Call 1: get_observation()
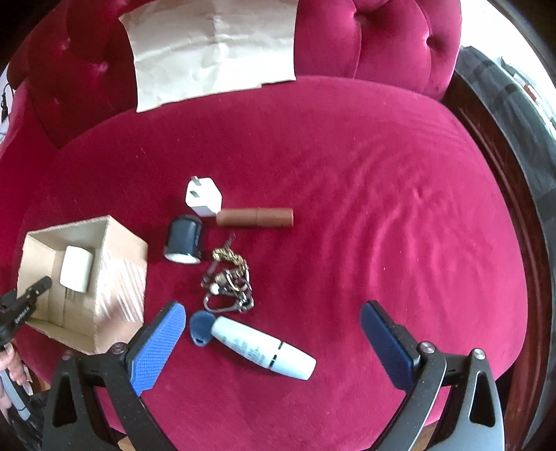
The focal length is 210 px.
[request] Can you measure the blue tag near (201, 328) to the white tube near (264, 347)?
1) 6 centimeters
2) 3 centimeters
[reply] 1) 6 centimeters
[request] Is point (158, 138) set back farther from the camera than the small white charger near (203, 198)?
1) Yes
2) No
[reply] 1) Yes
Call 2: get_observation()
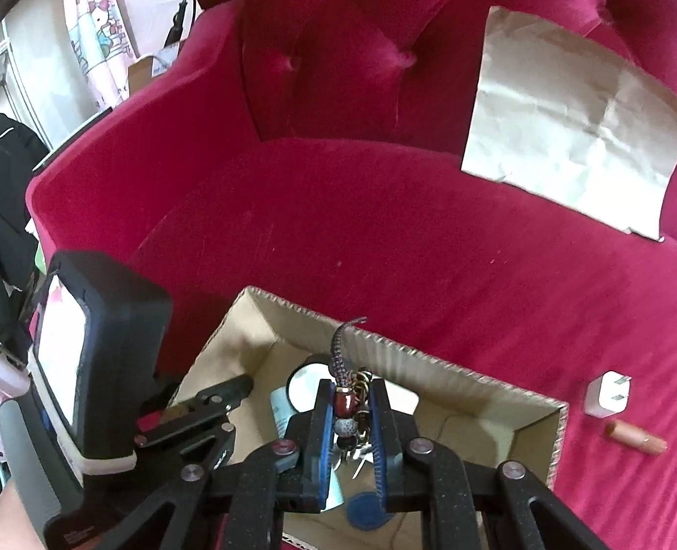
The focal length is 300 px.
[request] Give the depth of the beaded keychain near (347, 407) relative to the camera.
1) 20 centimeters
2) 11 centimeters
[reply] 2) 11 centimeters
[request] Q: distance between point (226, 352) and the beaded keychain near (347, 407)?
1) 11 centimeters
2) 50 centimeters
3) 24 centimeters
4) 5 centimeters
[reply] 1) 11 centimeters
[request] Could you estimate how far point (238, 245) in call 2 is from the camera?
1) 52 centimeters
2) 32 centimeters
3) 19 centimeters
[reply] 2) 32 centimeters
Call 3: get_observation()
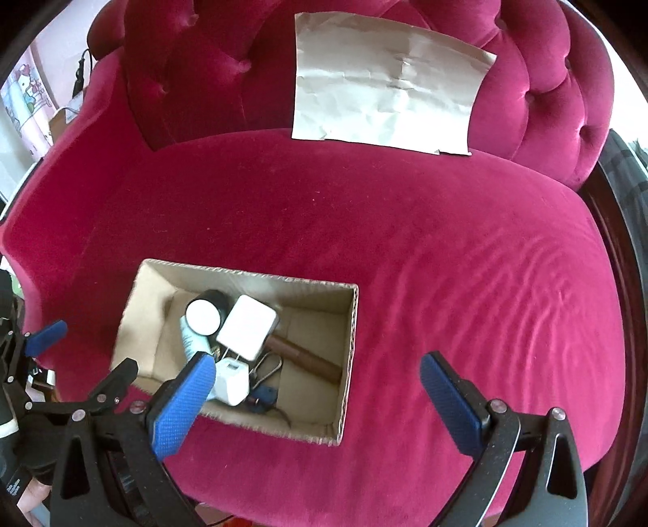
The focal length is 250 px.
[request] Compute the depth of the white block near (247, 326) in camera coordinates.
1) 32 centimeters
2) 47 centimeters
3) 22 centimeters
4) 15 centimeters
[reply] 3) 22 centimeters
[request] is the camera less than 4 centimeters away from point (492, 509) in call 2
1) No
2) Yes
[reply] 1) No
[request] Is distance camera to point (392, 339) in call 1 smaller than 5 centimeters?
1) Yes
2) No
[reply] 2) No
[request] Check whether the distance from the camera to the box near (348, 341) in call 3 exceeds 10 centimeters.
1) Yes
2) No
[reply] 1) Yes
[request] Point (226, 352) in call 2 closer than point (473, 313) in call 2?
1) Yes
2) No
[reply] 1) Yes
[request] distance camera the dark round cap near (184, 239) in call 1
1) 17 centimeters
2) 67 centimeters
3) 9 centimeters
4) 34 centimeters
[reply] 1) 17 centimeters
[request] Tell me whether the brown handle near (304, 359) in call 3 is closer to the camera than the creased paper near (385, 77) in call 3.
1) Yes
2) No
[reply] 1) Yes
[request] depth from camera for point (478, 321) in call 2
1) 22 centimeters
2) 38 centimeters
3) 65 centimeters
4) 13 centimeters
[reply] 1) 22 centimeters
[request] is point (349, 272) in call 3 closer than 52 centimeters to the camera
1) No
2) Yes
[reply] 2) Yes
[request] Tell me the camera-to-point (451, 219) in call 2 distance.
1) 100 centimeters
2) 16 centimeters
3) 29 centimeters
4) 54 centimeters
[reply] 3) 29 centimeters
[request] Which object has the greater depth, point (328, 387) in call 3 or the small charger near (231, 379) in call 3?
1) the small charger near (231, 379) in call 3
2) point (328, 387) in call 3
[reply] 2) point (328, 387) in call 3
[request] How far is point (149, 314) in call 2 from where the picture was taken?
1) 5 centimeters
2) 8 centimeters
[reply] 2) 8 centimeters
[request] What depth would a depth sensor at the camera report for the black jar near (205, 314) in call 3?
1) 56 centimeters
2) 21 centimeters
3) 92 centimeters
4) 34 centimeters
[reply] 2) 21 centimeters
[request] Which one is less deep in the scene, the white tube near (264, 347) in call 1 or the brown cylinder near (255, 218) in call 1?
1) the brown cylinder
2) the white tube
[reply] 2) the white tube
